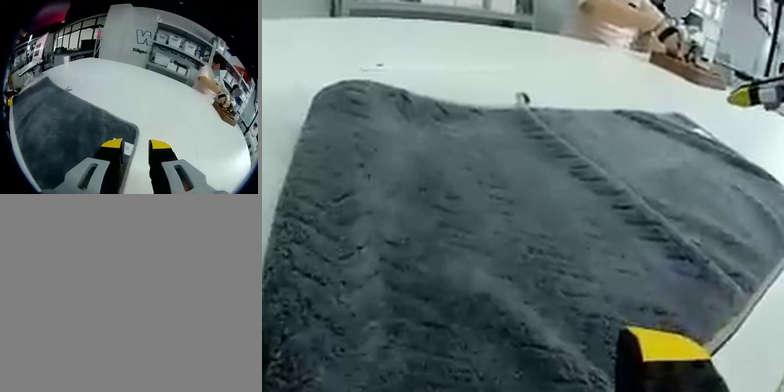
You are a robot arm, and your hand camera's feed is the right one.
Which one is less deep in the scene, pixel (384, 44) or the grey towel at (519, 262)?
The grey towel at (519, 262)
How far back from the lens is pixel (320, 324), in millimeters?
130 mm
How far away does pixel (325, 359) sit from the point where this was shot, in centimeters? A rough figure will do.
12 cm
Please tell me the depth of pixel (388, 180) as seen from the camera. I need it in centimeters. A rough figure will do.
25 cm
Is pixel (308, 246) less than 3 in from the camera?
No
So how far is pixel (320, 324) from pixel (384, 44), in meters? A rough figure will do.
0.63 m
